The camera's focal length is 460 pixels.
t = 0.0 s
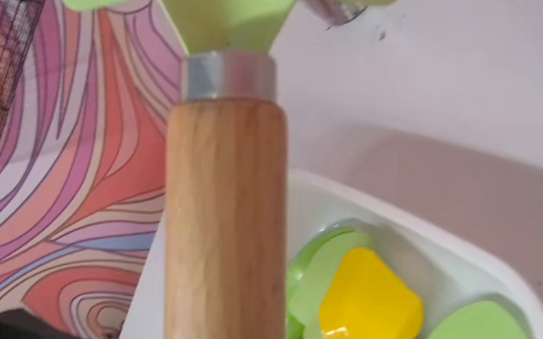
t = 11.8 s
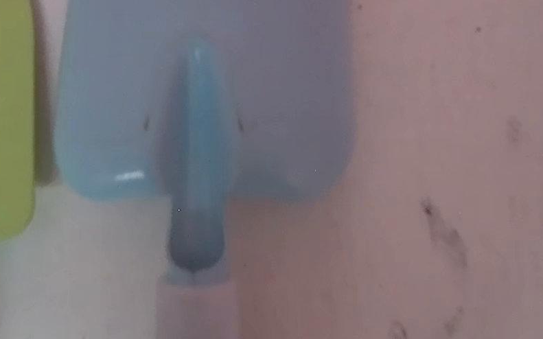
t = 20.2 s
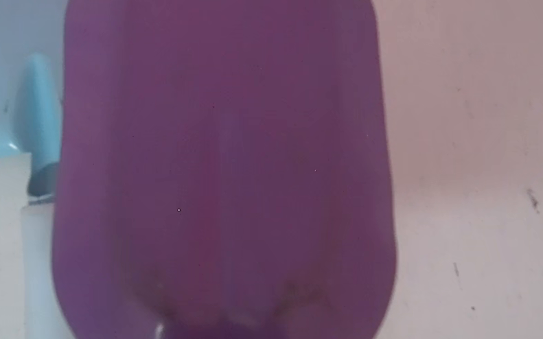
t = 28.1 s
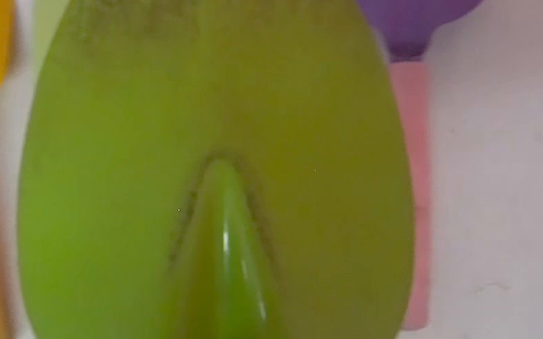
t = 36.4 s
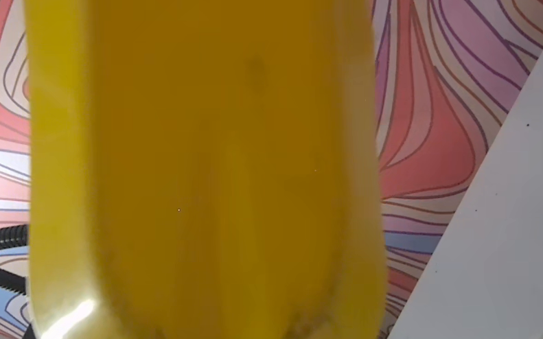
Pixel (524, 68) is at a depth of 0.657 m.
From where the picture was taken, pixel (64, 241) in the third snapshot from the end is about 0.075 m away.
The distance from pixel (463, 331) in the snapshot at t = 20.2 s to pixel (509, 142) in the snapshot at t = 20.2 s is 0.060 m.
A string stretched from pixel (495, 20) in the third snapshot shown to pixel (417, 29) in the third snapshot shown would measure 0.025 m.
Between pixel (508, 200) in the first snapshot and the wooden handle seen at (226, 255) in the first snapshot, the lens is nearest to the wooden handle seen at (226, 255) in the first snapshot.
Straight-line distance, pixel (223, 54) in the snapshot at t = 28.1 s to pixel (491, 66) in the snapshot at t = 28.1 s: 0.182 m.
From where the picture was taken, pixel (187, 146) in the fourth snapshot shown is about 0.071 m away.
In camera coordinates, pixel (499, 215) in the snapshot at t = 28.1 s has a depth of 0.213 m.
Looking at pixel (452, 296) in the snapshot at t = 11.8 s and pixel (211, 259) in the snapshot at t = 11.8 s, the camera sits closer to pixel (211, 259) in the snapshot at t = 11.8 s.
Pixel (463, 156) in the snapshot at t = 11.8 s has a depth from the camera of 0.115 m.
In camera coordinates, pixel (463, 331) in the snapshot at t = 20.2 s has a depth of 0.158 m.
